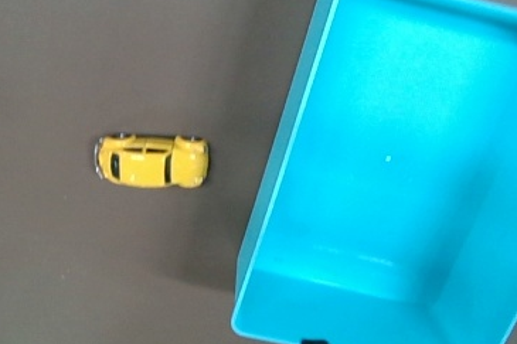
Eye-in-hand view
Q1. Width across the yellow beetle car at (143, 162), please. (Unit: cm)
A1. The yellow beetle car at (143, 162): about 4.9 centimeters.

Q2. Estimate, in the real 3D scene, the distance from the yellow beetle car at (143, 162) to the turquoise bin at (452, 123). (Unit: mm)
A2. approx 295 millimeters

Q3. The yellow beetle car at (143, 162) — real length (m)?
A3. Estimated 0.110 meters.

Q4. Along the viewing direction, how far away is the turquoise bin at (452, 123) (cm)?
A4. It's about 51.8 centimeters away.

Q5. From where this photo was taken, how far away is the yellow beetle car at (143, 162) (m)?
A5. Estimated at 0.517 meters.

